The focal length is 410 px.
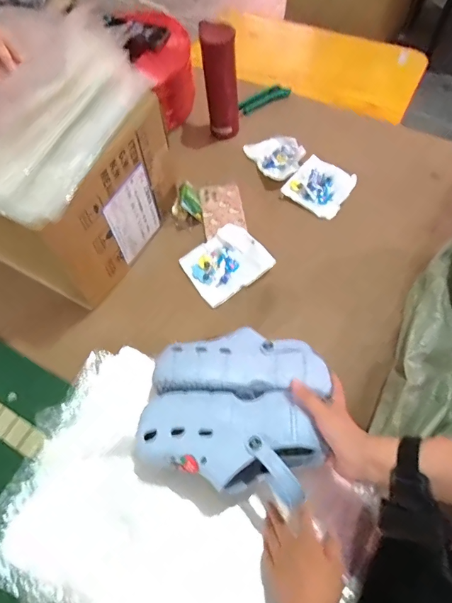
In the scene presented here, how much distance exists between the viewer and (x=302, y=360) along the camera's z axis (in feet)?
1.892

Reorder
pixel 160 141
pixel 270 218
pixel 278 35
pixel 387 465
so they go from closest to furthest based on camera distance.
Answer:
pixel 387 465
pixel 160 141
pixel 270 218
pixel 278 35

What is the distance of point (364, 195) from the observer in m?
0.815

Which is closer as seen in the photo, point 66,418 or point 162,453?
point 162,453

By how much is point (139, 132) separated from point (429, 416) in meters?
0.602

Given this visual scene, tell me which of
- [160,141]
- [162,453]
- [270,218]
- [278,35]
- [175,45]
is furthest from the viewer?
[278,35]

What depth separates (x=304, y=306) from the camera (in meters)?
0.713

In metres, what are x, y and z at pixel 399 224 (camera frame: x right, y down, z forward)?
(0.342, -0.151, 0.804)

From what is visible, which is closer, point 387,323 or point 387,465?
point 387,465

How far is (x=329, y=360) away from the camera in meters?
0.694

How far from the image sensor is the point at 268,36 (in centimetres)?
104.2

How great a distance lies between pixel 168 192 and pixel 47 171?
0.268 m

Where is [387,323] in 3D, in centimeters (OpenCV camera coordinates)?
(27.3, 3.6, 68.9)

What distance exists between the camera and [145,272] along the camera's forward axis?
0.739 metres

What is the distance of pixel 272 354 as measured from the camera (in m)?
0.579

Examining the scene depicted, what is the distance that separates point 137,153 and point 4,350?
15.41 inches

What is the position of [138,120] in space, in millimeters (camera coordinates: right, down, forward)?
(-129, -265, 602)

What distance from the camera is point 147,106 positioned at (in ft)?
1.979

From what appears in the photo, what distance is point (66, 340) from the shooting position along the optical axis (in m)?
0.696

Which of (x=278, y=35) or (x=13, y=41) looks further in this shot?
(x=278, y=35)

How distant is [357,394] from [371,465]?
227 mm

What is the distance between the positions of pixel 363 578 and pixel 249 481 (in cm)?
19.3

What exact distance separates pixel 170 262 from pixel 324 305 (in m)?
0.287
